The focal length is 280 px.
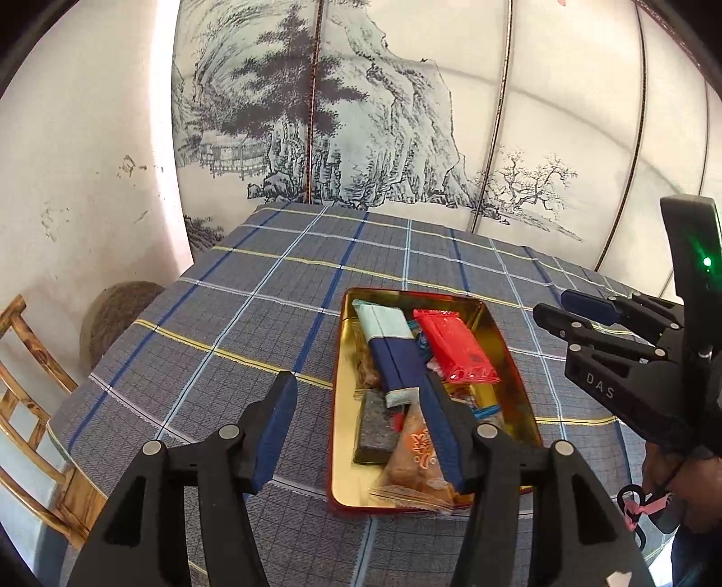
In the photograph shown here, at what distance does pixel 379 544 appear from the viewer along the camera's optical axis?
0.153 meters

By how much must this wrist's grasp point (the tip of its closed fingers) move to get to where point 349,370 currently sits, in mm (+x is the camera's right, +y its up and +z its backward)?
(-10, -32, -156)

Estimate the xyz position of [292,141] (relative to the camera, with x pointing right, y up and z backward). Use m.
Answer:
(-0.185, 0.458, -0.653)

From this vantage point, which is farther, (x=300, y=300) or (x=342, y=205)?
(x=342, y=205)

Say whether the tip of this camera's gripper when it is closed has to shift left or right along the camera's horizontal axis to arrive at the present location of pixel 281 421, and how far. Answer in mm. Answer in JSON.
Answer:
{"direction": "left", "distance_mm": 28}

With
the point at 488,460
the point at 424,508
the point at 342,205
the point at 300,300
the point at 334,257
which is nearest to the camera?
the point at 488,460

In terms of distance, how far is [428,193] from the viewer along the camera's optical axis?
2.355 ft

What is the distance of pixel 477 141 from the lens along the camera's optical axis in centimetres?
60.1

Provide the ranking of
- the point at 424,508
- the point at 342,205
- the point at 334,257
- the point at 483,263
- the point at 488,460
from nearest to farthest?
the point at 488,460
the point at 424,508
the point at 334,257
the point at 483,263
the point at 342,205

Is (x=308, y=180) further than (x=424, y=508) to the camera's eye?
Yes

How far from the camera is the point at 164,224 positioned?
81.6 centimetres

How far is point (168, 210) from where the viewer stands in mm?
818

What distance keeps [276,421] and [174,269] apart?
1119 millimetres

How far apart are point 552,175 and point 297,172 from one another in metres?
0.742

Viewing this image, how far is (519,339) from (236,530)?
399mm

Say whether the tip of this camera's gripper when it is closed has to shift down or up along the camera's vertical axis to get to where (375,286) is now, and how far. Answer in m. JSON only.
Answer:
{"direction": "up", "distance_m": 0.065}

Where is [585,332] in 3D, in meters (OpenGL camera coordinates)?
(0.136, -0.015, -0.125)

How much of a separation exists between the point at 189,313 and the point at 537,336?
50.2 cm

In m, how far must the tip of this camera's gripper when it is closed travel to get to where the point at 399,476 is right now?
0.087

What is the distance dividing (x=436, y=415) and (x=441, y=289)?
353 mm

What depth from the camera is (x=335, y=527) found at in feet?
0.535

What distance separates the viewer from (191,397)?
0.769 feet

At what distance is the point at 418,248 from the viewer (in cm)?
53.0

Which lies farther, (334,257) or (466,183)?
(466,183)

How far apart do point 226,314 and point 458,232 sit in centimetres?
54.1

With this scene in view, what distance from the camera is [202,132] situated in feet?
2.060

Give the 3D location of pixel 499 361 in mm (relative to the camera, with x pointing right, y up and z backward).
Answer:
(153, -60, -271)
